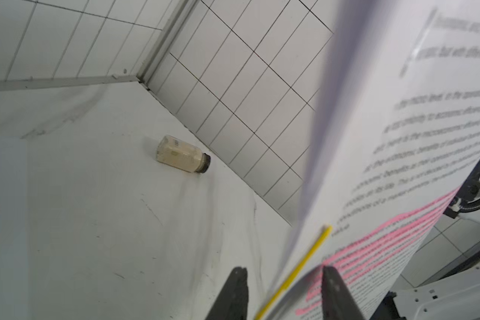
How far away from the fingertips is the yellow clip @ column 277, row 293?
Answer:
0.008 meters
